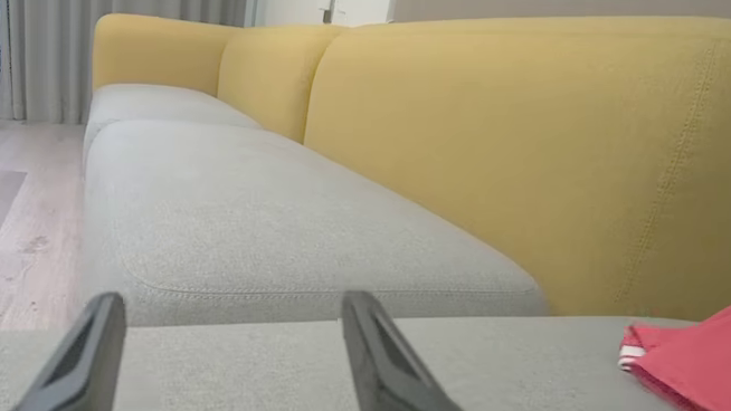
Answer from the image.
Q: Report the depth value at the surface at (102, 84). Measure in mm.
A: 2470 mm
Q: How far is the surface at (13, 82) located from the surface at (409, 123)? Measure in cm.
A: 289.2 cm
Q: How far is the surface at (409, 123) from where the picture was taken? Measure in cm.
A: 114.5 cm
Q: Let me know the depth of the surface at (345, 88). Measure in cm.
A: 141.3 cm
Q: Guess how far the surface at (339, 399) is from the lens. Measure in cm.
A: 30.1 cm
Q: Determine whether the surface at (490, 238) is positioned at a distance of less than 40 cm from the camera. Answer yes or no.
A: no
